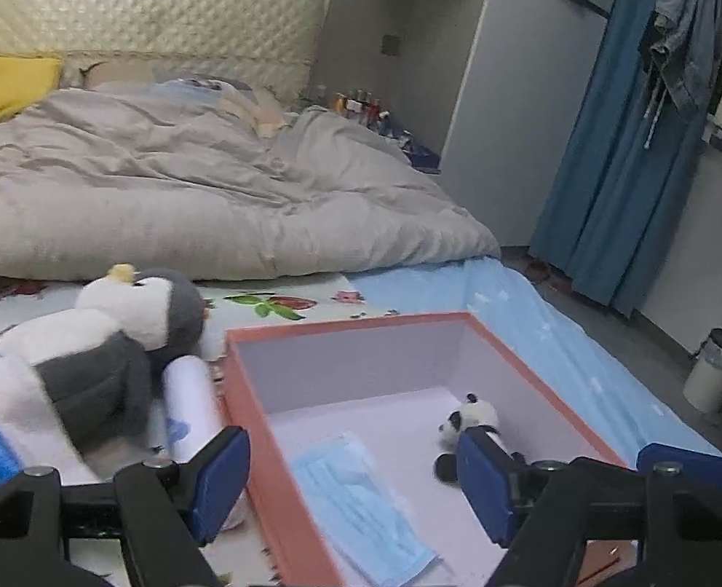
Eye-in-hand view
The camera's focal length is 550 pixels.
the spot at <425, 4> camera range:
2.08 meters
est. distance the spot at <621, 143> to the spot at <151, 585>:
2.55 meters
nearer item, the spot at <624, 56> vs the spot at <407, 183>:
The spot at <407, 183>
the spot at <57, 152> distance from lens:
0.95 meters
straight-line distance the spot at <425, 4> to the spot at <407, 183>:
1.29 meters
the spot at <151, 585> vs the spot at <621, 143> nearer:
The spot at <151, 585>
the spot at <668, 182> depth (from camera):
2.04 meters
